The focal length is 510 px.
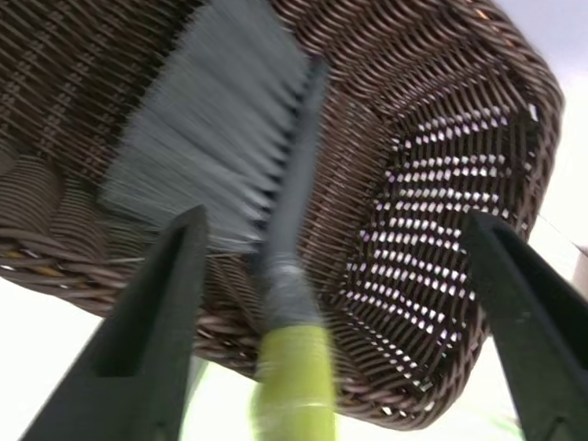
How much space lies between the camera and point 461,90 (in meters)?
0.287

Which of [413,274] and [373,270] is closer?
[413,274]

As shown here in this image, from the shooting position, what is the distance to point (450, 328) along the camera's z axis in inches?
9.84

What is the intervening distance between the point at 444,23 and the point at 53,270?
209 millimetres

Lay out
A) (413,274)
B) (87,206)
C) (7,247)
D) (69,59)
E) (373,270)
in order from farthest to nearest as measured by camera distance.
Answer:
(373,270)
(413,274)
(69,59)
(87,206)
(7,247)

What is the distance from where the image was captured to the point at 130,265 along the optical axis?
176 millimetres

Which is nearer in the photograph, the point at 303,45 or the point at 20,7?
the point at 20,7

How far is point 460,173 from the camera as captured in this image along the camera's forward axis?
0.292m

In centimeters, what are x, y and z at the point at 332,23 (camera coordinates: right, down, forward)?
(2.1, -10.5, 27.4)

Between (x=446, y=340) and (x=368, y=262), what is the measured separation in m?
0.077

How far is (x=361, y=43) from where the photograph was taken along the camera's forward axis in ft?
0.920

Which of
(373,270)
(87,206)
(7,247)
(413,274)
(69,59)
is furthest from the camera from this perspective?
(373,270)

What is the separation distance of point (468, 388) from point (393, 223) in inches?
6.34

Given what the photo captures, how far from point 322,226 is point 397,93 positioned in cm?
9.3

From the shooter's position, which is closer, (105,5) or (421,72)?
(105,5)

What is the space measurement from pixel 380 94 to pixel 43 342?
0.765 ft

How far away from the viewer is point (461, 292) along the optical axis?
25.7 cm

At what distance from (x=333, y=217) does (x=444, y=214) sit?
6.8 centimetres

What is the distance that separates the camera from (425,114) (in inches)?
12.30

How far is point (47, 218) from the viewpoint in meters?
0.178

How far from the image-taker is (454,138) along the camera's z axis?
0.299 metres

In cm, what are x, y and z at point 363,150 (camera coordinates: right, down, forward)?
(4.4, -4.4, 32.5)

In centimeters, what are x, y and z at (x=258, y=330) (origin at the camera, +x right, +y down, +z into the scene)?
(-1.4, 4.2, 19.1)
